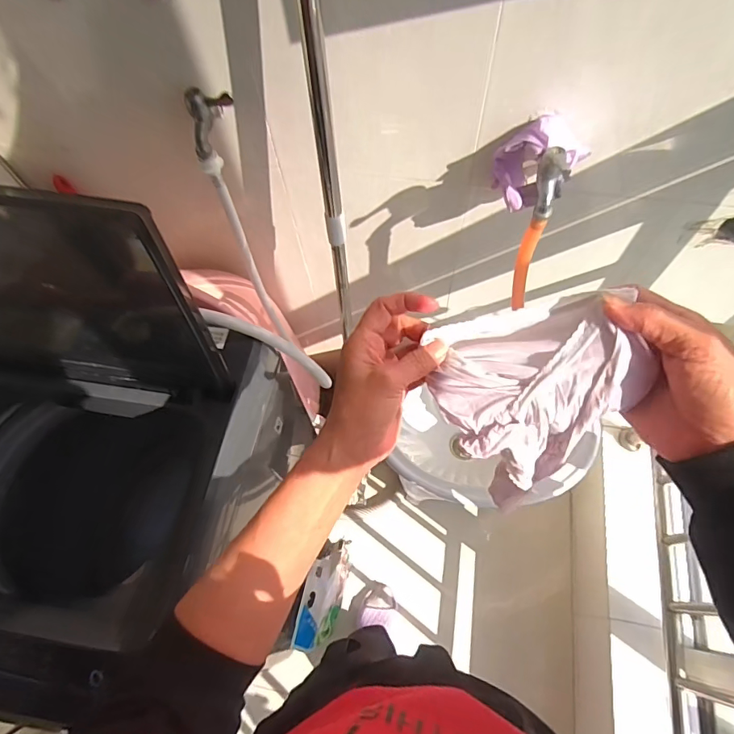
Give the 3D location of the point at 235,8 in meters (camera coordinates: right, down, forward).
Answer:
(-0.156, -0.428, 0.537)

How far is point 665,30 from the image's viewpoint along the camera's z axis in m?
0.475

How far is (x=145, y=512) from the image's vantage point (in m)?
1.026

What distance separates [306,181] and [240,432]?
43.5cm

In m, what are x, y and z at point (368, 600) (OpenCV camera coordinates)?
(0.003, 0.653, 1.258)

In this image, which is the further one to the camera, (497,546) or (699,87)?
(497,546)

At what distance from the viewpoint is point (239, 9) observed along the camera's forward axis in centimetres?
53.6

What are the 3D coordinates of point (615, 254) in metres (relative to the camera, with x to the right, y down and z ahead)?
(0.426, -0.193, 0.770)

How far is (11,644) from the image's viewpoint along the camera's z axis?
0.501 m

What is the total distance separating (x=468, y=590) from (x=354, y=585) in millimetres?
326

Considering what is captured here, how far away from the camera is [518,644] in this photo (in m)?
1.225

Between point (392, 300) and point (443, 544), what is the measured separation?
3.855ft

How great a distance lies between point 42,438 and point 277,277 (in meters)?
0.550

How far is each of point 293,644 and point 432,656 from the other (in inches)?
29.77

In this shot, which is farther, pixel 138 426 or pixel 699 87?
pixel 138 426

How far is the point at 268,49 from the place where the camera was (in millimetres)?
570

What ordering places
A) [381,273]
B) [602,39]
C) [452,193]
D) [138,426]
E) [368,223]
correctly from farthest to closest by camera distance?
[381,273] > [138,426] > [368,223] > [452,193] > [602,39]

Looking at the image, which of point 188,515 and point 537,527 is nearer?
point 188,515

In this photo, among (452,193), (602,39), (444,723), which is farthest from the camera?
(452,193)

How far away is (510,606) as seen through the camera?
4.160 feet

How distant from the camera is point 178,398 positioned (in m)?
0.623

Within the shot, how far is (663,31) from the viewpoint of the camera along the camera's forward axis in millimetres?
477

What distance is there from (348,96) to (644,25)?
0.342 metres
